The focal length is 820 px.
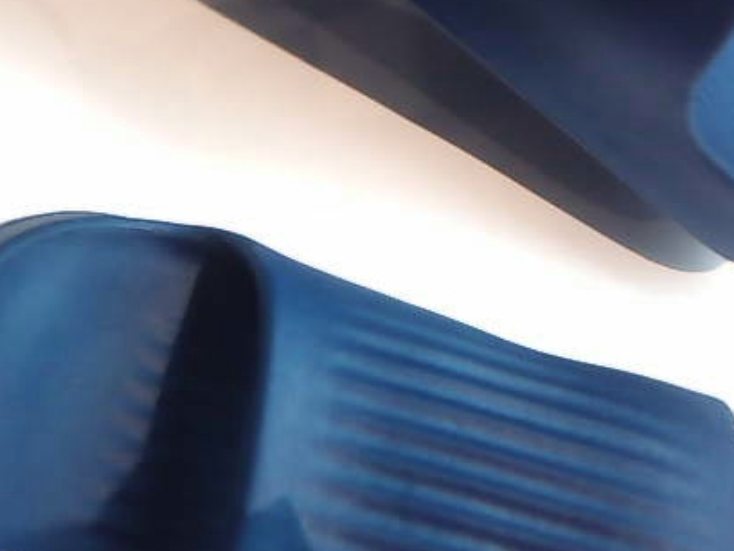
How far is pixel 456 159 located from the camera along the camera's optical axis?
24.2 cm

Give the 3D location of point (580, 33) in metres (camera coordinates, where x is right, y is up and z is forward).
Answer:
(0.045, 0.051, 0.176)

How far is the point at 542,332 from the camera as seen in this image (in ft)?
0.79

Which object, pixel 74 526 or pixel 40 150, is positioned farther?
pixel 40 150

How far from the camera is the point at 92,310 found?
0.478 ft

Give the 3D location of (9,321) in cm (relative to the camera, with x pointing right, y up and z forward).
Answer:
(-6.1, -0.8, 13.5)

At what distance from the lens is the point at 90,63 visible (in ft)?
0.62

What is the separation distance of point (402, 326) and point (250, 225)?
6.6 centimetres

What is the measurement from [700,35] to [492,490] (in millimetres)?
99

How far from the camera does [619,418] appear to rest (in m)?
0.15

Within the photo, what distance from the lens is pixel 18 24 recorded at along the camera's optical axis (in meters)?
0.18

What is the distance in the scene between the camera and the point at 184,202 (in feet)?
0.62

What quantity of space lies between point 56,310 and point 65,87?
6.7 cm

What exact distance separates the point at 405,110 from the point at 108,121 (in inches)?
3.48

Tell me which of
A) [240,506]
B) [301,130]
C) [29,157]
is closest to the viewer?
[240,506]

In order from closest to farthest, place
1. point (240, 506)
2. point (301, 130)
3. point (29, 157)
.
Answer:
1. point (240, 506)
2. point (29, 157)
3. point (301, 130)

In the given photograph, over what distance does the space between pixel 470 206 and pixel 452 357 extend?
0.10m

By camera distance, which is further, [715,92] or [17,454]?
[715,92]

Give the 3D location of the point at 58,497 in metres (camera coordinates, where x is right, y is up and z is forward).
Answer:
(-0.052, -0.037, 0.134)

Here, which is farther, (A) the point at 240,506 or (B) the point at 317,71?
(B) the point at 317,71

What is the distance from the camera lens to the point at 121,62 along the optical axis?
0.632 ft

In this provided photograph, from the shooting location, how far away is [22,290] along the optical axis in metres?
0.14

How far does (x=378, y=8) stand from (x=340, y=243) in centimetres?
7.9
